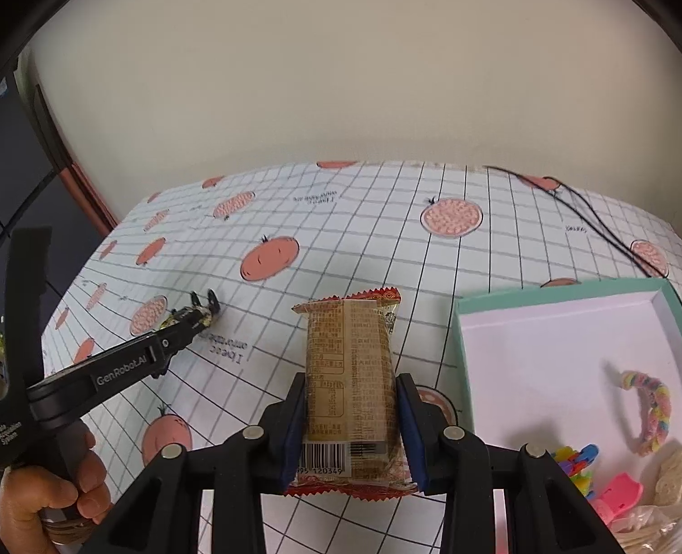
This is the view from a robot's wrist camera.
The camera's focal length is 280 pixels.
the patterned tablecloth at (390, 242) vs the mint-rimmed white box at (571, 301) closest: the mint-rimmed white box
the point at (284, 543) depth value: 10.9 centimetres
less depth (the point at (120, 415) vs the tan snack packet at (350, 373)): the tan snack packet at (350, 373)
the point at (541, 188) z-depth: 26.8 centimetres
